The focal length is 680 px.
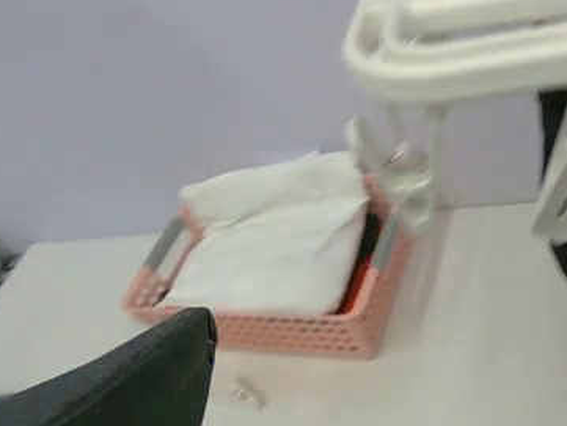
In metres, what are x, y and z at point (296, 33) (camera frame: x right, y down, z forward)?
(0.016, -0.184, 0.719)

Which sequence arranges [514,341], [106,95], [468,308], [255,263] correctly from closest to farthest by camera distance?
[514,341] → [468,308] → [255,263] → [106,95]

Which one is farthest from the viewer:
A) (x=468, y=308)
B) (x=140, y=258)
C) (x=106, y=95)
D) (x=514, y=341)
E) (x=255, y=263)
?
(x=140, y=258)

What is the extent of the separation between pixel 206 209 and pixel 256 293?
170 mm

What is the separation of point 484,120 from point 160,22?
1.179 feet

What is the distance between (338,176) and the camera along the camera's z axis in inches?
31.35

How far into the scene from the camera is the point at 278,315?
2.272ft

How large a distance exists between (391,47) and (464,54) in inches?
0.91

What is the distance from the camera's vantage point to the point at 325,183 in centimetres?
80.4

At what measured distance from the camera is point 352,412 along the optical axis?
0.663 metres

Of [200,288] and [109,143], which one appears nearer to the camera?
[200,288]

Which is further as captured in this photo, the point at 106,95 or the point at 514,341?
the point at 106,95

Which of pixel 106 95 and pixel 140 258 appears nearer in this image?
pixel 106 95

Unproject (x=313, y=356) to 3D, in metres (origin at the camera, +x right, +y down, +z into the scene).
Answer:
(0.034, 0.154, 0.731)

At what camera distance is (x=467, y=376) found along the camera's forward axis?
0.640 m

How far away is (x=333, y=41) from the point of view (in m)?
0.711

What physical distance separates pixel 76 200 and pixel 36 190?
0.183ft

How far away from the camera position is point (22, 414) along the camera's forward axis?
0.094 meters

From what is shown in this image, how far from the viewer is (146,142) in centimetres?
89.1

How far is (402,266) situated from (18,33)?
19.73 inches

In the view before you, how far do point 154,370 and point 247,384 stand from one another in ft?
2.107

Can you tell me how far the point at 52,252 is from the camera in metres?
1.078

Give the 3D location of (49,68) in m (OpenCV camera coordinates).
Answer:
(-0.262, -0.165, 0.853)
